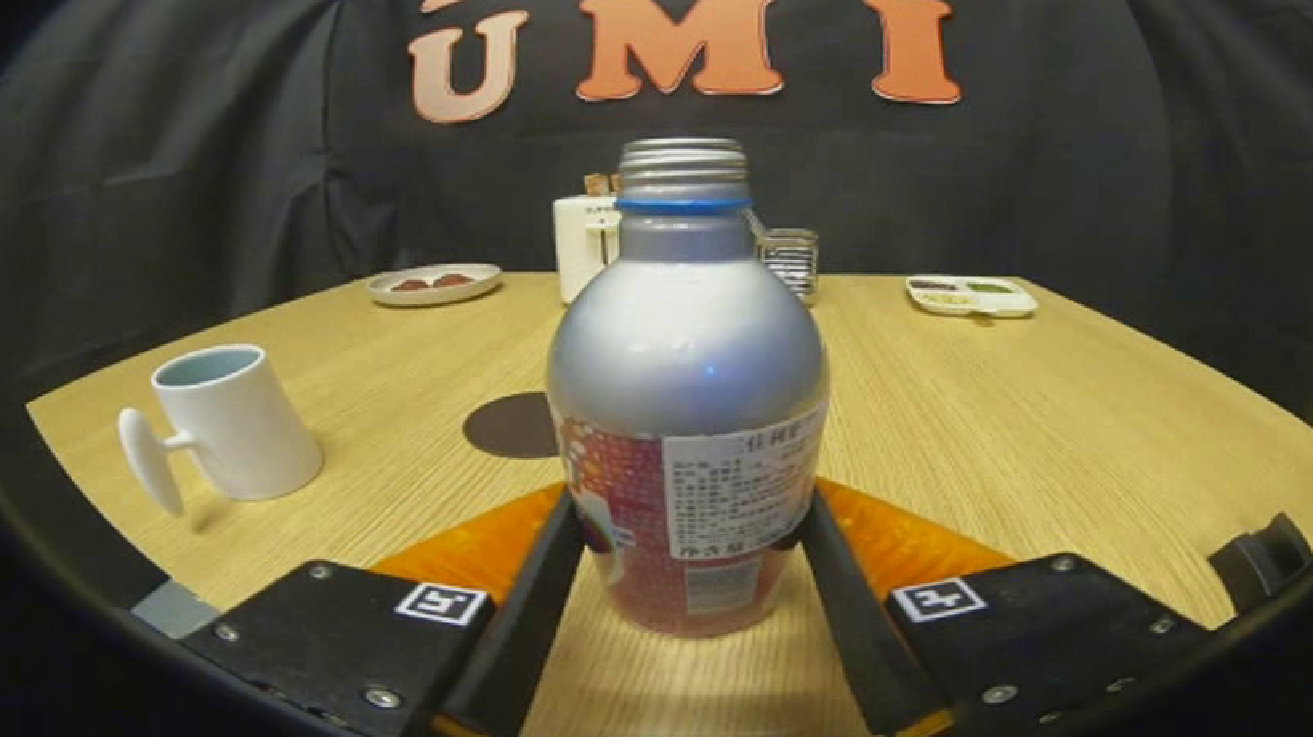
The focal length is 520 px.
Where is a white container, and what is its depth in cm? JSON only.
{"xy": [582, 247], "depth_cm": 66.7}
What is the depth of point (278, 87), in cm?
84.6
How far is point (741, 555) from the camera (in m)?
0.115
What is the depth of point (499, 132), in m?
0.959
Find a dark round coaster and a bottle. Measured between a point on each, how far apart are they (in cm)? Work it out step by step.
Dark round coaster: at (510, 425), depth ≈ 33.8 cm
Bottle: at (686, 415), depth ≈ 9.7 cm
Gap across the image ≈ 14.2 cm
Depth gap = 33.8 - 9.7 = 24.1 cm
Straight-line distance = √(gap across the image² + depth gap²) = √(14.2² + 24.1²) = 28.0 cm
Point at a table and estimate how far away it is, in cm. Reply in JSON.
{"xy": [1079, 433], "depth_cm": 26.1}
